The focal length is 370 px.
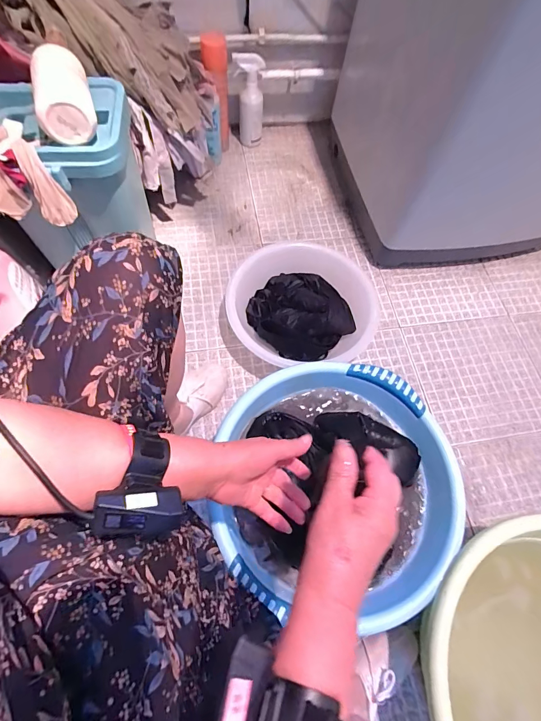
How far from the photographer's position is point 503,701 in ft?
1.627

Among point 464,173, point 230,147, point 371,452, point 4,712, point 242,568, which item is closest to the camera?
point 4,712

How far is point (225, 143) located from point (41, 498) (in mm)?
1127

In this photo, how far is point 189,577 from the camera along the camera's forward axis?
410 mm

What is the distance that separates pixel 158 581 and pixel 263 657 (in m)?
0.154

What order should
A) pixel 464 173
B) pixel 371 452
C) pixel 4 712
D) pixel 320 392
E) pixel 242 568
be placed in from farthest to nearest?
pixel 464 173 > pixel 320 392 > pixel 242 568 > pixel 371 452 > pixel 4 712

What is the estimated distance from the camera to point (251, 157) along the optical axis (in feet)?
3.624

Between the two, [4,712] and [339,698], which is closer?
[4,712]

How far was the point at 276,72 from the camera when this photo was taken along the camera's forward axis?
99.5 cm

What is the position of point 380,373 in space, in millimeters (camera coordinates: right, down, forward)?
(197, 24, 661)

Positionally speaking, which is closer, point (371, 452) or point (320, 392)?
point (371, 452)

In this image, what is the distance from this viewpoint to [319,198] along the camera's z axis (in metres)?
1.067

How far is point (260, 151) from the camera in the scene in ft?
3.653

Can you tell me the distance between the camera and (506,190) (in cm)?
83.4

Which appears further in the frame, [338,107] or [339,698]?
[338,107]

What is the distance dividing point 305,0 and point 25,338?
107.1 centimetres

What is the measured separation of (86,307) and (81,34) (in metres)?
0.610

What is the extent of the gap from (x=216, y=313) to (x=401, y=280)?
0.488 m

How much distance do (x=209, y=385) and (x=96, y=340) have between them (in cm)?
41.8

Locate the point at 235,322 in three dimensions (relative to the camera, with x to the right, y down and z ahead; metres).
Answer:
(-0.075, -0.083, 0.801)

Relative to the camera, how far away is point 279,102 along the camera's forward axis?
1089mm

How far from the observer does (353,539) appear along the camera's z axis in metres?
0.287

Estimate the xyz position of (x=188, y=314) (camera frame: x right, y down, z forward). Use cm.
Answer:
(-19.6, -11.1, 87.8)
